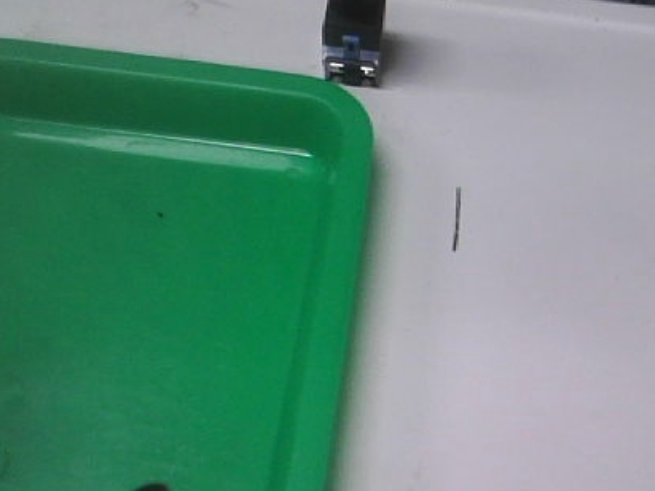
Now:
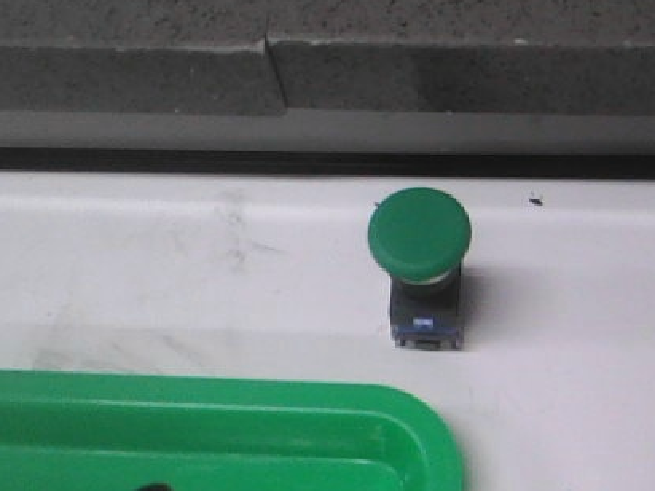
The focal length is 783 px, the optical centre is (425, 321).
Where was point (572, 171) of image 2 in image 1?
out of view
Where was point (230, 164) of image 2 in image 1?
out of view
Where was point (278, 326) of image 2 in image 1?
[224, 56]
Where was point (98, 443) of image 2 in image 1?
[61, 117]
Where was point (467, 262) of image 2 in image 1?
[389, 30]
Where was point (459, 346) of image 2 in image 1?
[377, 83]
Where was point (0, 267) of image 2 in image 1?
out of view
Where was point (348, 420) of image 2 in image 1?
[282, 100]
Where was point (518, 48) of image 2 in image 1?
out of view
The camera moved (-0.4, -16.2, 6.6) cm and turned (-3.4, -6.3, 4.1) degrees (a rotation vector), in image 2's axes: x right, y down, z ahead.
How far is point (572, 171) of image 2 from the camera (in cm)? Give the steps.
Same point in image 1: out of view, so can't triangulate
Depth ≈ 39.1 cm
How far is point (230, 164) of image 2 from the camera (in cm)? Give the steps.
Same point in image 1: out of view, so can't triangulate
Depth ≈ 40.0 cm
